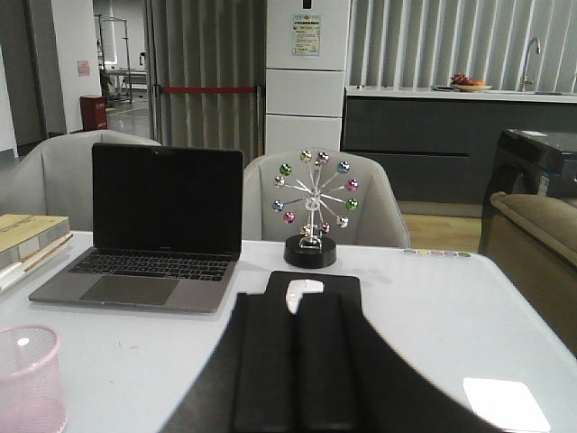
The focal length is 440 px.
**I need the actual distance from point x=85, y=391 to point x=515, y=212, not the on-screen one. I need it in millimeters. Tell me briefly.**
The estimated distance from point x=515, y=212 to point x=85, y=391 is 1485 mm.

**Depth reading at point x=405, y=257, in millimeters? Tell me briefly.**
In this image, the depth of point x=405, y=257 is roughly 909 mm.

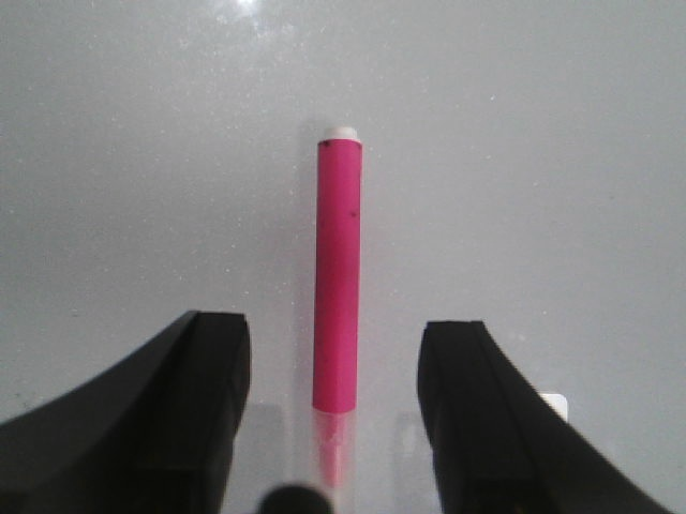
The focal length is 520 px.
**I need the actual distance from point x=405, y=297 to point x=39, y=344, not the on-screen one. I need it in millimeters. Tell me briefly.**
The estimated distance from point x=39, y=344 to point x=405, y=297 is 129 mm.

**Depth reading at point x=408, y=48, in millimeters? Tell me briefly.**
In this image, the depth of point x=408, y=48 is roughly 199 mm.

